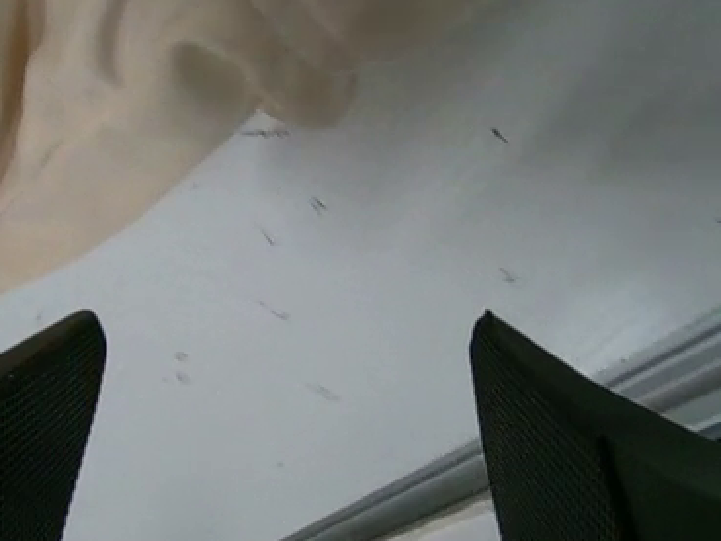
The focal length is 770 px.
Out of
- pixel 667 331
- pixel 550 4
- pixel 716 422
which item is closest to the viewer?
pixel 550 4

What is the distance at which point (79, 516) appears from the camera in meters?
0.419

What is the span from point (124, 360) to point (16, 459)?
17.9 centimetres

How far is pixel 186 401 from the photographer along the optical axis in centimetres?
29.6

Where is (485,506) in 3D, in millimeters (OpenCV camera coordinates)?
(51, 97, 321)

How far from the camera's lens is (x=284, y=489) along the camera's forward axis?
34.7cm

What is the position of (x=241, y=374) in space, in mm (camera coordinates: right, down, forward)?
(-43, 37, 273)

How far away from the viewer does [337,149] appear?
0.184m

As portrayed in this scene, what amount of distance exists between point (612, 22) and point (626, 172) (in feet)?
0.132

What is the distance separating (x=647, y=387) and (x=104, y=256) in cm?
17.4

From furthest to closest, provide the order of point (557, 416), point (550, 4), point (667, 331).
1. point (667, 331)
2. point (550, 4)
3. point (557, 416)

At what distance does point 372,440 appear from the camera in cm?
29.7

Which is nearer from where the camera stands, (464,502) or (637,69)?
(637,69)

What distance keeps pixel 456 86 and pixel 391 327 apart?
0.306ft

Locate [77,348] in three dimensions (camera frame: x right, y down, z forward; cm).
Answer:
(-4.9, 1.3, 12.9)

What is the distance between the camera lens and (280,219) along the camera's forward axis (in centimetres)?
20.7

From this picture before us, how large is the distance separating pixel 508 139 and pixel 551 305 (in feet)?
0.203

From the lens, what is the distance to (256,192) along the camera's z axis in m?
0.200

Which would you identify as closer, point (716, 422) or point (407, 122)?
point (407, 122)

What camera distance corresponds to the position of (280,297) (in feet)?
0.771

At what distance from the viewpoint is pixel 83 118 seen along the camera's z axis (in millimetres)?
175

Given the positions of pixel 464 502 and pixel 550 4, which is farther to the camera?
pixel 464 502

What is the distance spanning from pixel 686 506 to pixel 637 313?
159mm
